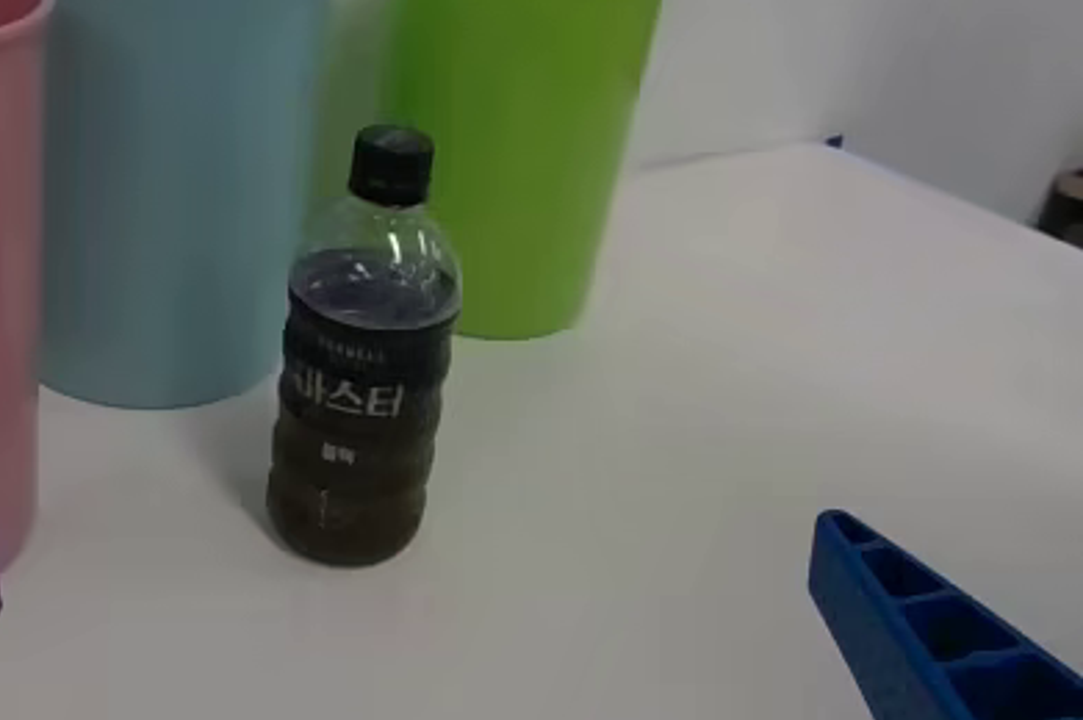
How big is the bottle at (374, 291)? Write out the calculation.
Physical size ~ 18.4 cm
Edges: (345, 565), (392, 127)
Apparent size = sqrt((392 - 345)**2 + (565 - 127)**2) = 441 px
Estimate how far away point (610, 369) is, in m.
0.646
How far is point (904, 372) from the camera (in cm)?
68.9
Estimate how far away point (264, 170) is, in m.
0.523
